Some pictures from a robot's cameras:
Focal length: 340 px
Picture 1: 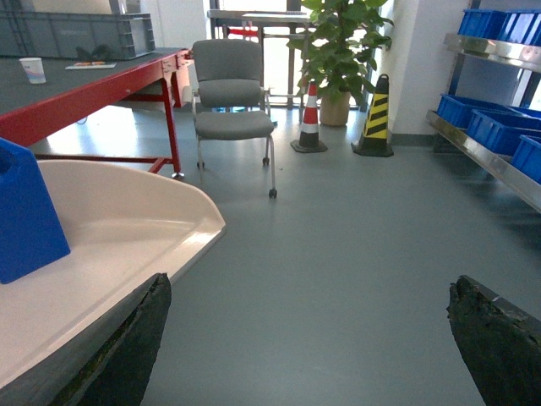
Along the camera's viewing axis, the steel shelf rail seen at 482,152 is 206.0 cm out.
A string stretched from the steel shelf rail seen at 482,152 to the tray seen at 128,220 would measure 227.5 cm.
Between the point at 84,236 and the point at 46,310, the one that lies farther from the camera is the point at 84,236.
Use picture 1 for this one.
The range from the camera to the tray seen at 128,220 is 28.9 cm.
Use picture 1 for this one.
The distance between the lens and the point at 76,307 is 20.9 cm.
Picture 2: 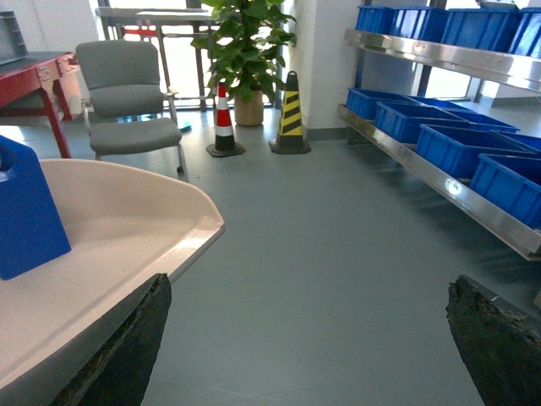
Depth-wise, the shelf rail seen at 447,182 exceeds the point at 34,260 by 144.7 cm.
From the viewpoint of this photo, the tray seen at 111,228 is 28.1 cm away.
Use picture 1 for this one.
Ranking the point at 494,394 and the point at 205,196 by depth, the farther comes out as the point at 205,196.
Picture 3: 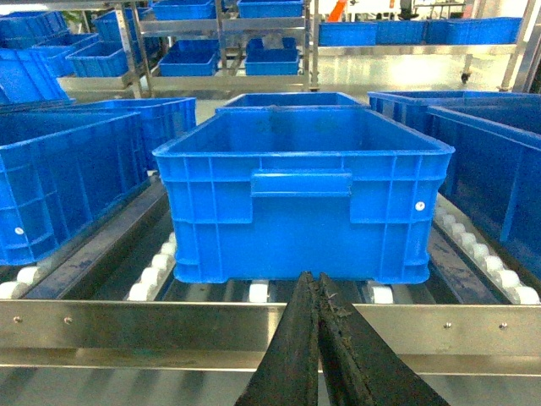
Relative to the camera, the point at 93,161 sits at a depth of 58.7 cm.
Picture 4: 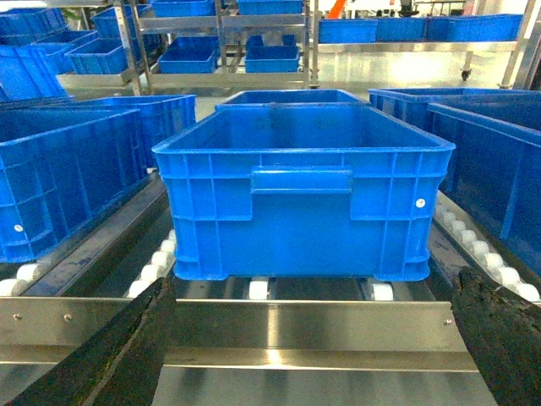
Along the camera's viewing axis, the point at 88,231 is 56.7 cm out.
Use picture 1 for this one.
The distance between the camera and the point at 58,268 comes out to 24.2 cm.
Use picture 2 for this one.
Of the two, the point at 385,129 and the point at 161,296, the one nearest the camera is the point at 161,296.
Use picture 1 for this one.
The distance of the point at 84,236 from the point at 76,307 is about 8.3 cm.
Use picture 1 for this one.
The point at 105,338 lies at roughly 7.1 cm from the camera.
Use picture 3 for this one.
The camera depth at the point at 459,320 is 35.4 cm.
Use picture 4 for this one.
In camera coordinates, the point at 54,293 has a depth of 37.0 cm.
